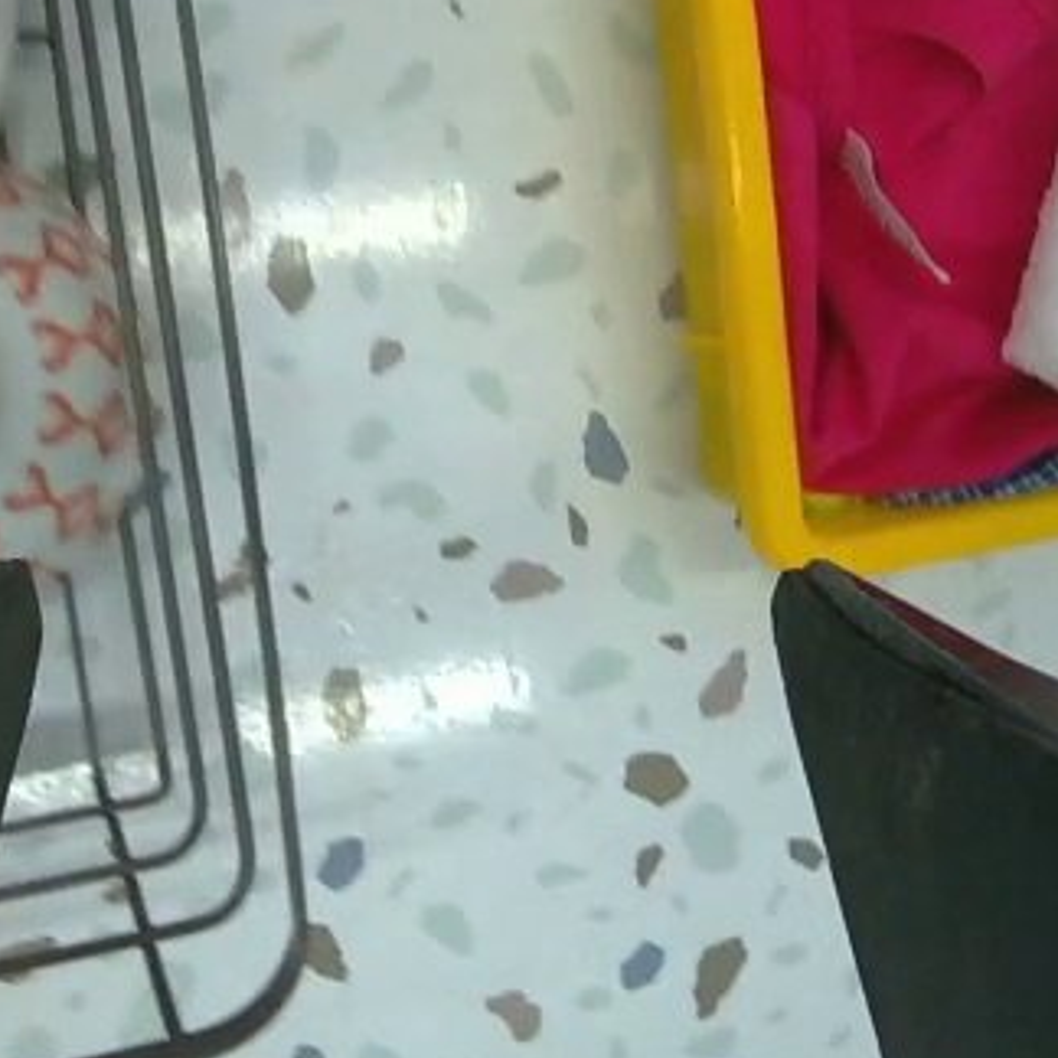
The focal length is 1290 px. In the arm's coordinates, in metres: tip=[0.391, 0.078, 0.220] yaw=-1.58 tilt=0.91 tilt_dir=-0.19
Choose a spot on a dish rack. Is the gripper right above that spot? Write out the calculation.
Dish rack: at (142, 912)
Going straight down, the gripper lands at: (239, 512)
Offset right in the image ≈ -0.026 m
Offset up in the image ≈ -0.109 m
Image right, in the arm's axes = (cos(yaw), sin(yaw)) = (cos(-1.58), sin(-1.58)) = (-0.009, -1.000)
Image up, in the arm's axes = (-sin(yaw), cos(yaw)) = (1.000, -0.009)
Move = offset right × image right + offset up × image up = -0.026 × (-0.009, -1.000) + (-0.109) × (1.000, -0.009) = (-0.109, 0.027) m
Target = tip + move = (0.391, 0.078) + (-0.109, 0.027) = (0.282, 0.105) m
Distance to move = √((-0.109)² + 0.027²) = 0.112 m
Lined up (within 0.02 m)? 0.112 ≥ 0.02, so no
